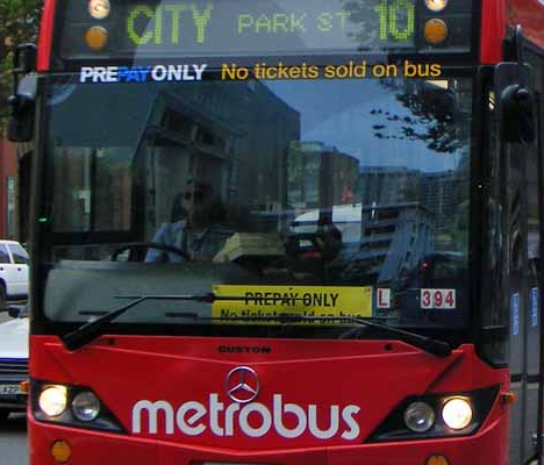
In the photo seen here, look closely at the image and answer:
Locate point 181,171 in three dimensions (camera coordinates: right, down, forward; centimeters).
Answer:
(-45, -30, 656)

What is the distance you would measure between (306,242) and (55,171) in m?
1.40

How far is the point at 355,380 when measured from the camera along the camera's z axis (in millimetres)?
6280

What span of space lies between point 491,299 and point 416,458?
2.79 ft

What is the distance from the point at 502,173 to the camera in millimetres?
6600

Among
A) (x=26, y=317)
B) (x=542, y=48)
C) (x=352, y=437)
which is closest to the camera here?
(x=352, y=437)

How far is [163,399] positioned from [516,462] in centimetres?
193

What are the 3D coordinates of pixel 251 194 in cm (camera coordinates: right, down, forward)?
(-10, -18, 646)

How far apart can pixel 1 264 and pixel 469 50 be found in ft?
88.6

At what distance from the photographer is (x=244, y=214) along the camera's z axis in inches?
254

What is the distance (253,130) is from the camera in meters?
6.47

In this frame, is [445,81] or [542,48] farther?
[542,48]

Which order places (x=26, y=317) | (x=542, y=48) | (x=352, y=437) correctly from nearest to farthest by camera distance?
1. (x=352, y=437)
2. (x=542, y=48)
3. (x=26, y=317)

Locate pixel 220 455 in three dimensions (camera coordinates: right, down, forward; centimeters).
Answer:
(-25, 107, 639)

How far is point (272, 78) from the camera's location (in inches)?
258

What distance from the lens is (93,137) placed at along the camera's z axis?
22.1 ft

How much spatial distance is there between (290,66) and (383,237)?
0.98m

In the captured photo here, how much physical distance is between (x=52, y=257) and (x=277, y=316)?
4.07ft

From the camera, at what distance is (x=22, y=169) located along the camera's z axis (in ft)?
23.2

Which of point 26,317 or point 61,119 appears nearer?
point 61,119

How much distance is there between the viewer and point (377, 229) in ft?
20.9

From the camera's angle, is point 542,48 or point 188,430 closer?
point 188,430

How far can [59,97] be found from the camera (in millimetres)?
6820
